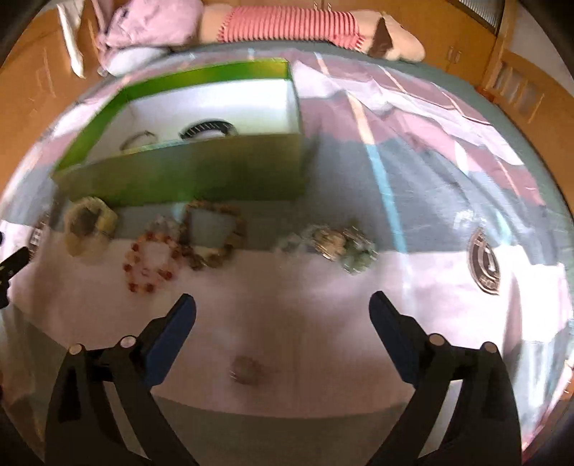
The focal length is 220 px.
How far is the point at (442, 328) from me, looking through this camera, in cm? Format: JSON
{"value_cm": 15}
Work out which of the point at (309, 71) and the point at (348, 248) is closer to the camera. Format: JSON
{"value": "point at (348, 248)"}
Tell me the distance from the viewpoint to the point at (449, 298). [cm] Format: JSON
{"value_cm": 16}
How far is the point at (238, 166) from me, looking through this camera, in cm? Format: JSON
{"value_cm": 16}
From this vantage point, how far off is the point at (368, 278), in cm? Format: JSON
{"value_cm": 17}
